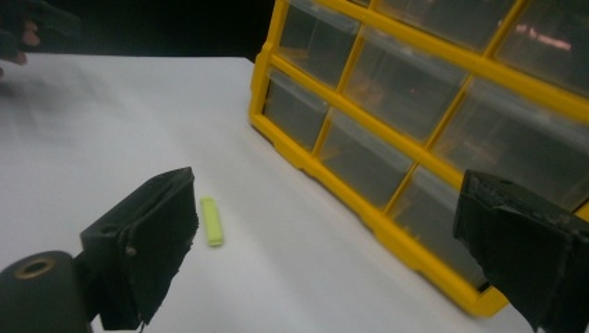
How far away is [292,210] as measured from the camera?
1.170ft

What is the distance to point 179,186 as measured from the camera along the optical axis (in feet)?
0.268

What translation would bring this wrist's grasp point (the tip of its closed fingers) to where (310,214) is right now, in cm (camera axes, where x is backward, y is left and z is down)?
(-24.7, -1.1, 5.1)

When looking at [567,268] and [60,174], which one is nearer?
[567,268]

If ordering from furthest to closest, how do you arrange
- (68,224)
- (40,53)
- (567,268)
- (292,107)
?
(40,53) → (292,107) → (68,224) → (567,268)

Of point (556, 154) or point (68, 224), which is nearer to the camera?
point (556, 154)

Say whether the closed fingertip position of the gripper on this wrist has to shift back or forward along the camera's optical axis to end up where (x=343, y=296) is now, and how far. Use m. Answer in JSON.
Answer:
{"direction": "forward", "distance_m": 0.170}

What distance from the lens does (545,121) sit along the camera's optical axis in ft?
0.730

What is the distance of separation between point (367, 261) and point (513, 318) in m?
0.164

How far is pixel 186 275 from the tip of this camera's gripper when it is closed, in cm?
19.6

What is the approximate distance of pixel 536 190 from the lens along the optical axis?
241 mm

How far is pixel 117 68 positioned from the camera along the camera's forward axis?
1.678 ft

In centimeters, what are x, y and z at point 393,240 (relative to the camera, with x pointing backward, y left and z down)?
(-33.8, -11.2, 8.4)

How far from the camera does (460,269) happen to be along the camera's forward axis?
30.6 centimetres

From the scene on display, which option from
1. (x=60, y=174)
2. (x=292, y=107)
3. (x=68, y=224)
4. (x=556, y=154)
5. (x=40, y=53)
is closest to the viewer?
(x=556, y=154)

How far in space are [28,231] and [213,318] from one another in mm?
172

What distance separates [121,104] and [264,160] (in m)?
0.222

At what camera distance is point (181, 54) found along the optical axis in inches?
24.75

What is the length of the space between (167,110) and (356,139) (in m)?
0.287

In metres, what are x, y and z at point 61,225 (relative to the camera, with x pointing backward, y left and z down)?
(-0.262, 0.203, 0.052)

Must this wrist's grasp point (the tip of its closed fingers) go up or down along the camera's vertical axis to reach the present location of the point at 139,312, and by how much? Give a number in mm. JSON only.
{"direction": "down", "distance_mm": 26}

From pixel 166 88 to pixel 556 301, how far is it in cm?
54.4

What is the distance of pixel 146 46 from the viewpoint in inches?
22.66

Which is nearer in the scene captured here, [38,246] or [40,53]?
[38,246]

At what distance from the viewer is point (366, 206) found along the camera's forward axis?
1.190 feet

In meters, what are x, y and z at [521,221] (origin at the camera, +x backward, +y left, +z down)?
(-0.067, -0.051, 0.012)

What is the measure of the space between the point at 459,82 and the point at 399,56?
0.061 m
